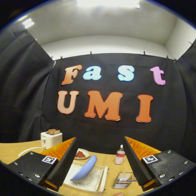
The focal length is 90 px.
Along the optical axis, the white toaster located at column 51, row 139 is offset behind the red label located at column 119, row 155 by 10.7 centimetres.
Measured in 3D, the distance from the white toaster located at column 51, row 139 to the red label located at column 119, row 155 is 49.3 centimetres.
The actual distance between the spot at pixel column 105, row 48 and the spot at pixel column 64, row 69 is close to 100.3 centimetres.
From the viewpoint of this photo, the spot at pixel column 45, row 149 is 47.9 centimetres away.
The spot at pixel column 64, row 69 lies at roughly 111.5 centimetres from the camera.
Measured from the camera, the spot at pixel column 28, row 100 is 82.6 centimetres away.
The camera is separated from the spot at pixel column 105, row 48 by 152.4 centimetres.
